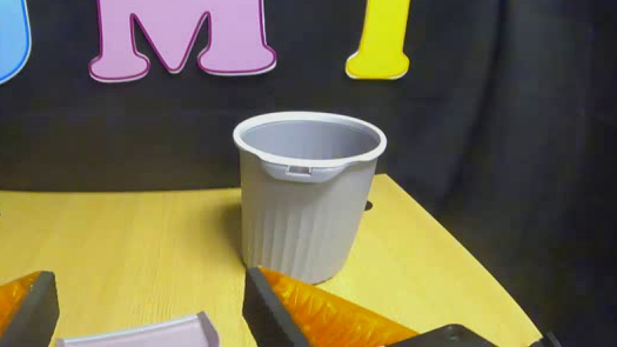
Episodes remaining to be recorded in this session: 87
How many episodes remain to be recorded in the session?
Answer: 87 episodes
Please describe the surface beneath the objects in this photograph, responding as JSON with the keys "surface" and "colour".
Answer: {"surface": "wood-grain tabletop", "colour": "light yellowish-brown"}
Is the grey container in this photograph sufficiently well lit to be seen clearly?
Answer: Yes, it is well lit.
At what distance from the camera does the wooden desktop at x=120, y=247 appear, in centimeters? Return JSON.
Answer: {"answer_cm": 47.2}
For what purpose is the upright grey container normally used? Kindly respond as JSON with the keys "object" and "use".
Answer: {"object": "waste bin", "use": "holding rubbish until it is disposed of"}
